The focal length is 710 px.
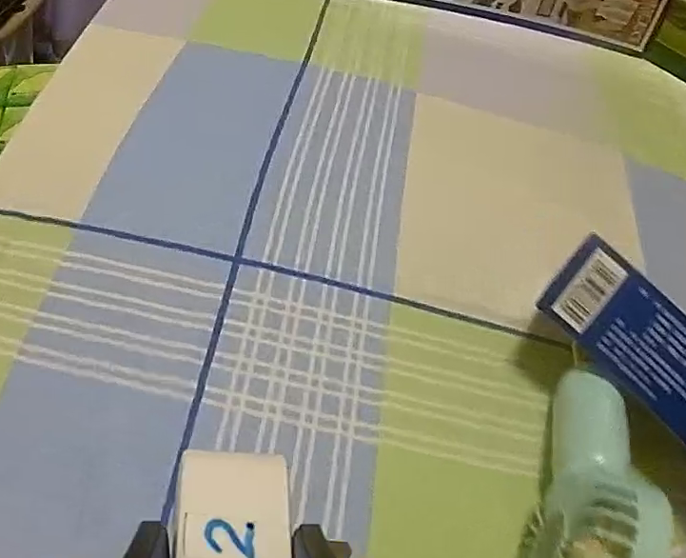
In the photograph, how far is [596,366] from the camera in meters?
0.284

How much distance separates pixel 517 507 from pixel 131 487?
14.9 cm

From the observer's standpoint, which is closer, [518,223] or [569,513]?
[569,513]

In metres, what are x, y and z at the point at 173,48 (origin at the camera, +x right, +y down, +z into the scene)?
(-0.099, -0.144, 0.413)

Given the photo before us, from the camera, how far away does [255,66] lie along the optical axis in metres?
0.417

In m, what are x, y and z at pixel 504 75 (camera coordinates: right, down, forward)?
(0.116, -0.143, 0.477)

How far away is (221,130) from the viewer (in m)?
0.370

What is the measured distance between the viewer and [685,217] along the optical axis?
1.390 ft

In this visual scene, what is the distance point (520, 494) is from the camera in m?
0.269

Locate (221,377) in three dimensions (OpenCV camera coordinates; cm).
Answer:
(-4.8, 3.8, 27.3)

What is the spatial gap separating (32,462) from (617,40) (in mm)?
544

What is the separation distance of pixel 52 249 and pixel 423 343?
0.168m

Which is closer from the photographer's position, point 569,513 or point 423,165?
point 569,513

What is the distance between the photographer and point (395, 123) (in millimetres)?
408

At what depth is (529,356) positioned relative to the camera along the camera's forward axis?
0.317 meters

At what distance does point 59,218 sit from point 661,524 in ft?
0.906

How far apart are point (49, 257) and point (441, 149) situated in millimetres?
223

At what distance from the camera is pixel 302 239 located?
0.331 metres

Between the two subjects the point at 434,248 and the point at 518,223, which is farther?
the point at 518,223

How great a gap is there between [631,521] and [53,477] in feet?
0.641

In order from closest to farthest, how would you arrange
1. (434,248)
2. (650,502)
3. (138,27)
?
(650,502) < (434,248) < (138,27)

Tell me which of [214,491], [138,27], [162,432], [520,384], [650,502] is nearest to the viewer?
[214,491]

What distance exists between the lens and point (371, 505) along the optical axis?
252 millimetres
